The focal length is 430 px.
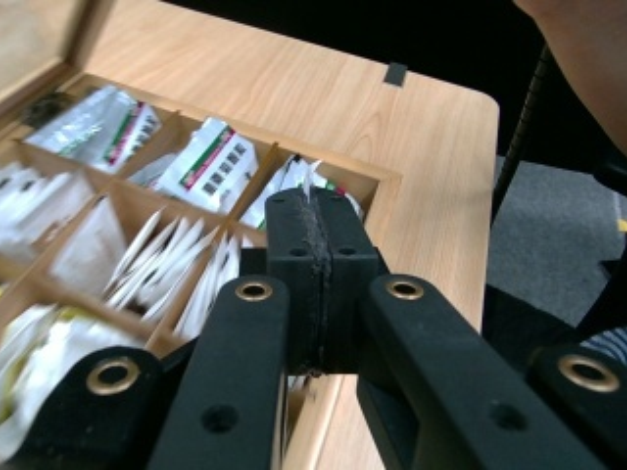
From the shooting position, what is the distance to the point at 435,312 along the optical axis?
7.3 cm

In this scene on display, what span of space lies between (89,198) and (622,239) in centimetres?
161.6

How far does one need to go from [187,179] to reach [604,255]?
57.90 inches

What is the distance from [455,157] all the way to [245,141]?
0.748 ft

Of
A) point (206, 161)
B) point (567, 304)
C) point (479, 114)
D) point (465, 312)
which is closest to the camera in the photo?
point (206, 161)

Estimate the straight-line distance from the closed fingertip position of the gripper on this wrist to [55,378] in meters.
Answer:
0.126

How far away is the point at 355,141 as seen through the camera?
1.313 ft

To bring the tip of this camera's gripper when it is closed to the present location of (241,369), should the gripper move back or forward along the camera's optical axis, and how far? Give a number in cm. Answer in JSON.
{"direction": "back", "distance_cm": 5.4}

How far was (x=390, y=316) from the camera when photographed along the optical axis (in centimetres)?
7.2

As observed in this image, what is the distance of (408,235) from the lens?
336 millimetres

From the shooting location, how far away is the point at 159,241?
0.717ft

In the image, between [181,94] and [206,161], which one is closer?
[206,161]

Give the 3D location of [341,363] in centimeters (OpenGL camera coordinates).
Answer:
(0.6, -2.8, -9.2)

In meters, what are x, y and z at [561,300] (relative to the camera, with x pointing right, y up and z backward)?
(0.669, -0.178, -1.216)

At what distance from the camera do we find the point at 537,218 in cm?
141.3

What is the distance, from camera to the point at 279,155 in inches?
10.52

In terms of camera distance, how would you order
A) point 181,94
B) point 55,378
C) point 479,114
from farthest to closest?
point 479,114
point 181,94
point 55,378

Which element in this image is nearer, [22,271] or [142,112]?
[22,271]

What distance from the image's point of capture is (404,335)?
0.067 meters

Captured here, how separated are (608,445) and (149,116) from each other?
275mm

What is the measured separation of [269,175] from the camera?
0.264 metres

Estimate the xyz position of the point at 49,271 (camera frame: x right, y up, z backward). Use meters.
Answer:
(-0.125, -0.017, -0.190)

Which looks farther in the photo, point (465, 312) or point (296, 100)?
point (296, 100)

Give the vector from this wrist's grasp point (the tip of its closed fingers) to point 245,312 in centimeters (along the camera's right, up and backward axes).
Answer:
(-1.1, -0.7, 4.2)

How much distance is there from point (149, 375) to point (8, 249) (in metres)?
0.190

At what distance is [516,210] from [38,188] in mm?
1435

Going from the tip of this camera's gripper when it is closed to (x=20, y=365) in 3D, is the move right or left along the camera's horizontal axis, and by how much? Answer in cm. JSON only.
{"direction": "left", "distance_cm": 12.1}
